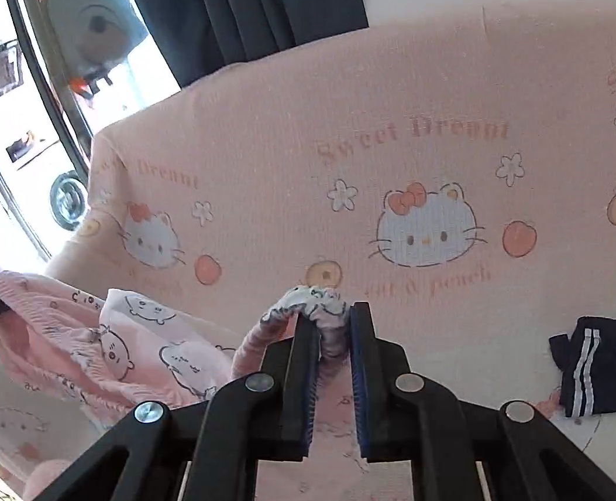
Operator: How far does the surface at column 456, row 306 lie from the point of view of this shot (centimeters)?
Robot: The depth is 57.5 cm.
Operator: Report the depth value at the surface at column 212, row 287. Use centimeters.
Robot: 74.5 cm or so.
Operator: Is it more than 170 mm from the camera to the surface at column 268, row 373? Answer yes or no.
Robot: no
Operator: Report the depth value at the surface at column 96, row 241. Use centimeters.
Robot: 68.1 cm or so.
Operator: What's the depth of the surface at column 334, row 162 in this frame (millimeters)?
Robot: Maybe 633 mm.
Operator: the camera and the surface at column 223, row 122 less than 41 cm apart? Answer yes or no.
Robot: no
